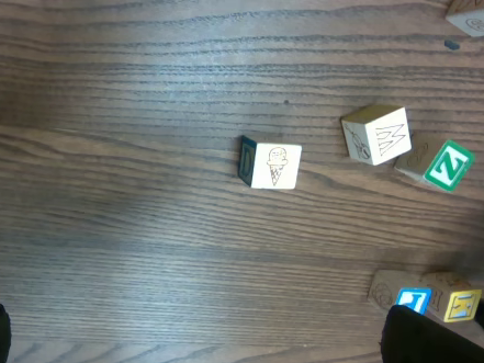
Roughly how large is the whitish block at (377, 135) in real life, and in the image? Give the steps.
Physical size ≈ 4.1 cm
Endpoints: (370, 105), (384, 161)
Size in the image = √((384 - 370)² + (161 - 105)²) = 58 px
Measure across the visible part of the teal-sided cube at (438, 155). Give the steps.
Physical size ≈ 3.0 cm
Endpoints: (424, 181), (446, 141)
Size in the image = √((446 - 424)² + (181 - 141)²) = 46 px
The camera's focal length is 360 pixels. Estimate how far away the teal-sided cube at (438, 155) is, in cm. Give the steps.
Distance = focal length × physical size / size in the image = 360 × 3.0 / 46 = 23.5 cm
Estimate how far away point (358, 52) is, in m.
0.242
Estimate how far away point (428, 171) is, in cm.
24.9
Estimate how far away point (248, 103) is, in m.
0.240
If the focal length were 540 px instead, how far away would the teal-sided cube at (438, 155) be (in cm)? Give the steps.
Distance = focal length × physical size / size in the image = 540 × 3.0 / 46 = 35.2 cm
